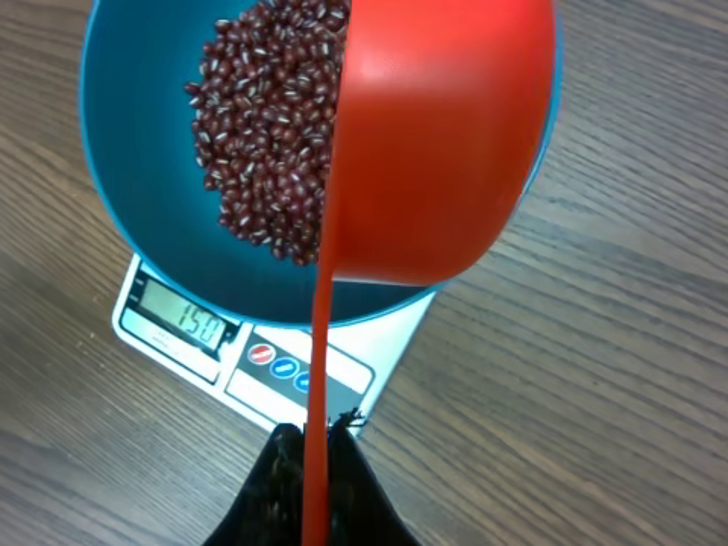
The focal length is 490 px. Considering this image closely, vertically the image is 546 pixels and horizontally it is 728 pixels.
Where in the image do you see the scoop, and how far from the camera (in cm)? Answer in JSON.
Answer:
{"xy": [442, 138], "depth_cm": 9.8}

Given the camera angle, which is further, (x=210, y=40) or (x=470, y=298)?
(x=470, y=298)

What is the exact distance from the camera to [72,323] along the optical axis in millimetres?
290

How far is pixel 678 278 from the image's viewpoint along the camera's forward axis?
246mm

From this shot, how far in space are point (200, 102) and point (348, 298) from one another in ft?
0.387

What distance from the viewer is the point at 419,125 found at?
0.096m

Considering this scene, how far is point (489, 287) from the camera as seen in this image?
258mm

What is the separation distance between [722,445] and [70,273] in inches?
14.30

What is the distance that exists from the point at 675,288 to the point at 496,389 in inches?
3.82

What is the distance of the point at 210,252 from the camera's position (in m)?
0.199

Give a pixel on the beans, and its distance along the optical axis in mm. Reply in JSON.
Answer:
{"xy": [269, 122], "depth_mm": 210}

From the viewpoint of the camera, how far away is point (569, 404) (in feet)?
0.839

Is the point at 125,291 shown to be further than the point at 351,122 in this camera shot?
Yes

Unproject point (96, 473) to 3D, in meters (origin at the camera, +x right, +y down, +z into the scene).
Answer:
(-0.167, 0.126, 0.293)

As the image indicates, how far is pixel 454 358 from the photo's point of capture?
26.2 centimetres

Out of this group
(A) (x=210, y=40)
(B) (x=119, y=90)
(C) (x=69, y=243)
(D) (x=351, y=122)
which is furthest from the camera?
(C) (x=69, y=243)

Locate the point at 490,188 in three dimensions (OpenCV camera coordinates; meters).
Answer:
(0.026, -0.017, 0.104)

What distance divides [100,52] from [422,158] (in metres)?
0.146

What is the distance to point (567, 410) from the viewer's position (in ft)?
0.840
